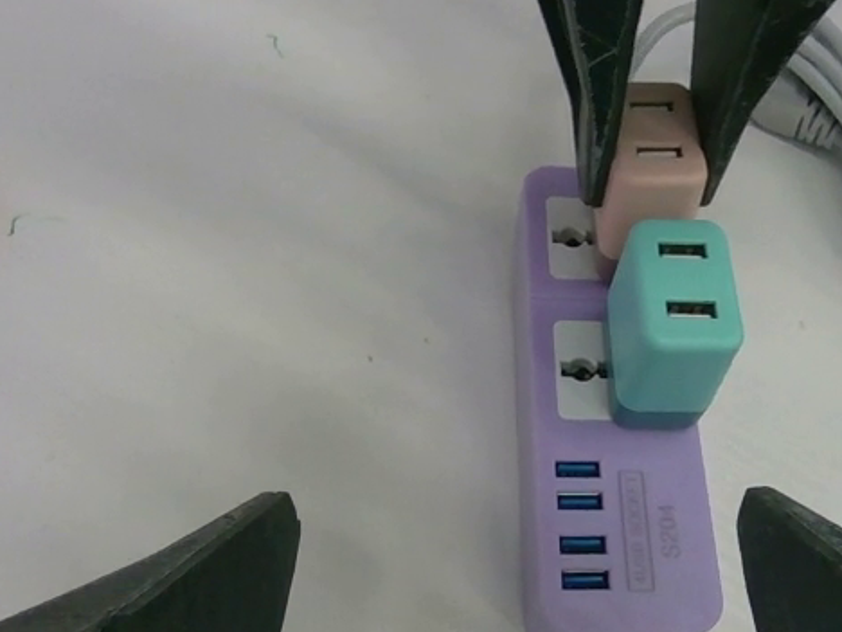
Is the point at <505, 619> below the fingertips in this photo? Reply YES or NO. YES
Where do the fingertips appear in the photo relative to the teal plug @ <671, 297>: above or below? Below
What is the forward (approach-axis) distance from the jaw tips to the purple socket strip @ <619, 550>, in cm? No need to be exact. 2cm
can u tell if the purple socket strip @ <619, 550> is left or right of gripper Right
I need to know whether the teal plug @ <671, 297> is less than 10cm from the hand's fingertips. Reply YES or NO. YES
